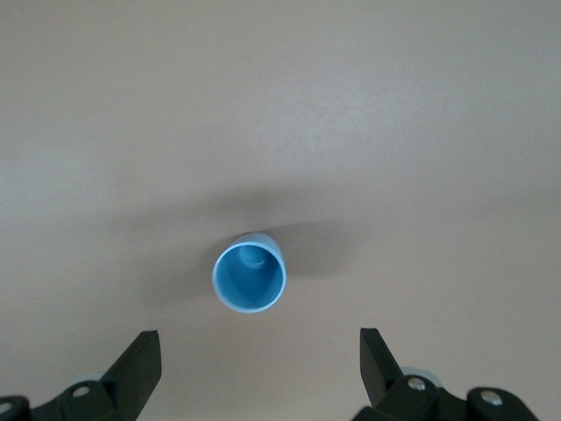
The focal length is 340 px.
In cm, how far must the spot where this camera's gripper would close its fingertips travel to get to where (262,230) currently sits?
30.0

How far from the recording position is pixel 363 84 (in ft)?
1.41

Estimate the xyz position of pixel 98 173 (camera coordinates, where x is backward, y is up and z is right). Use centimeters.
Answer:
(-45.1, 5.2, -24.6)

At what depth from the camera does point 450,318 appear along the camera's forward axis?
1.564ft

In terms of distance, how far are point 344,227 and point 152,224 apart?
26.2 cm

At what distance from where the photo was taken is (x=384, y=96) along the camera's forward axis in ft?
1.41

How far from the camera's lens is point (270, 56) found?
1.394 feet

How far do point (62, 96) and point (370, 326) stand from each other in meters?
0.52

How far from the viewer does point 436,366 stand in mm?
488

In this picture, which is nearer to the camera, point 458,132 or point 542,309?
point 458,132

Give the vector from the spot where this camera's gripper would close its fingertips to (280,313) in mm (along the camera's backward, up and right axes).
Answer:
(-317, -84, 8)

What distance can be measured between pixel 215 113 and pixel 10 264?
0.36 m

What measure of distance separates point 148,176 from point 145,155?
0.091 feet

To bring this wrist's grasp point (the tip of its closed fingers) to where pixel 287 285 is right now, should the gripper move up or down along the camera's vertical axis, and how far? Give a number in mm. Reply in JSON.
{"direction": "down", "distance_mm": 43}

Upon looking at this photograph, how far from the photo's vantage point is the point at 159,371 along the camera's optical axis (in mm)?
147

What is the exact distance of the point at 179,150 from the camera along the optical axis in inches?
17.53

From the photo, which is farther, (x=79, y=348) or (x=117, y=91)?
(x=79, y=348)

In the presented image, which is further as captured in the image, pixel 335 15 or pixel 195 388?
pixel 195 388

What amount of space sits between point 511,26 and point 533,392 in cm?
50.5

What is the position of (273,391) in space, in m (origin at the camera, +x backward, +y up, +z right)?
(-0.499, -0.266, -0.013)

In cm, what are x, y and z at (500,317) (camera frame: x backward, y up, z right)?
(-47.5, -15.0, 30.9)

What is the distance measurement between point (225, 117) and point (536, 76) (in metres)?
0.40

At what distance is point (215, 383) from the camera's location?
19.60 inches

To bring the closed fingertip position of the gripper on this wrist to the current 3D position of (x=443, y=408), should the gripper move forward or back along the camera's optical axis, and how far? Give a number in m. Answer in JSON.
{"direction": "back", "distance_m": 0.065}

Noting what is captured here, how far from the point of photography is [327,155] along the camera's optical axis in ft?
1.46
